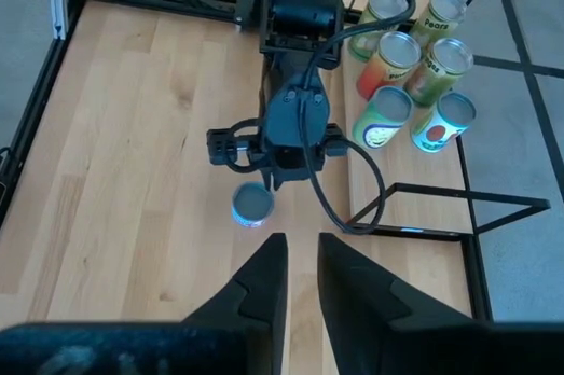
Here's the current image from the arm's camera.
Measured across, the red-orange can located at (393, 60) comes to 2.4 in.
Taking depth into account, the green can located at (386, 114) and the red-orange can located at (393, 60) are 3.7 in apart.
